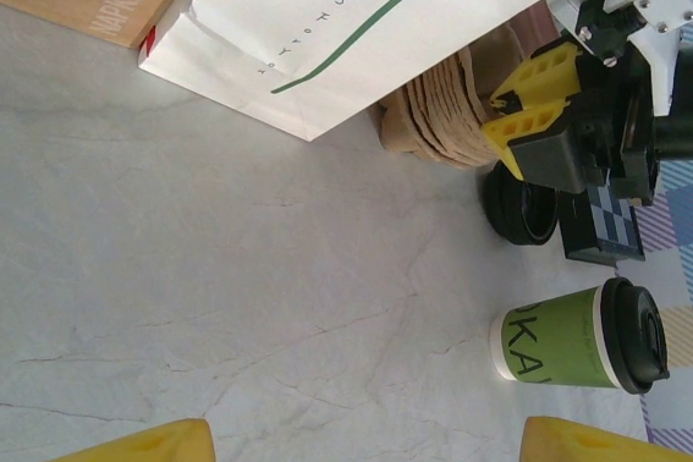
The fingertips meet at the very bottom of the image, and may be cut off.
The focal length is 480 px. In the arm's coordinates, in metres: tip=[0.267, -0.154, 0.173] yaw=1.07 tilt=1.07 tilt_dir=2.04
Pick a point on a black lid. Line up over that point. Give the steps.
Black lid: pixel (633, 330)
Where the gripper would land: (92, 443)
Error right in the image: about 0.304 m
Error up in the image: about 0.072 m
Image right, in the arm's axes = (cos(yaw), sin(yaw)) = (cos(1.07), sin(1.07)) = (0.480, 0.877)
Image up, in the arm's axes = (-sin(yaw), cos(yaw)) = (-0.877, 0.480)
Move = error right * image right + error up * image up = 0.304 * (0.480, 0.877) + 0.072 * (-0.877, 0.480) = (0.083, 0.301) m
New position = tip + move = (0.267, -0.154) + (0.083, 0.301) = (0.350, 0.147) m
Distance to move = sqrt(0.083^2 + 0.301^2) = 0.312 m
Lined up to begin with (within 0.02 m)? 0.312 >= 0.02, so no
